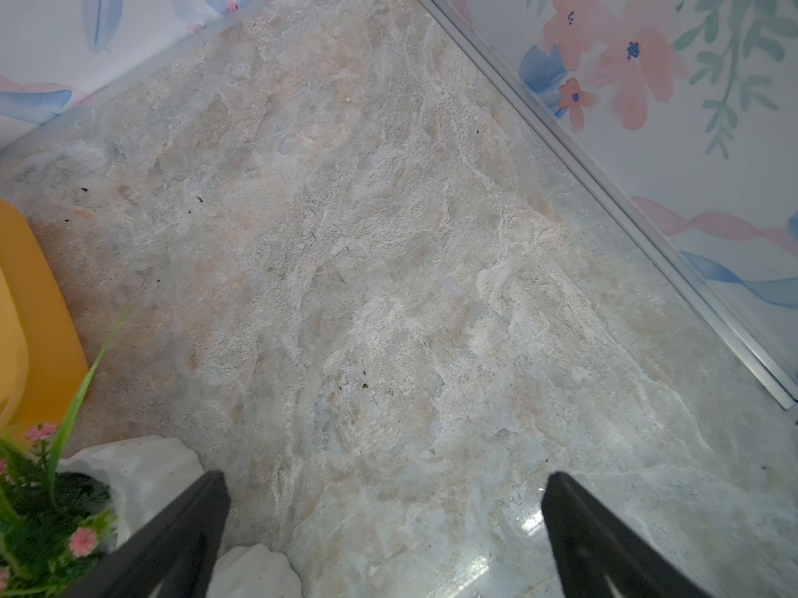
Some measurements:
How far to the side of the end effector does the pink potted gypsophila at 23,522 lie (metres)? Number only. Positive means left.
+0.184
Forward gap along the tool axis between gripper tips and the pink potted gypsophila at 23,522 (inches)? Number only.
1.5
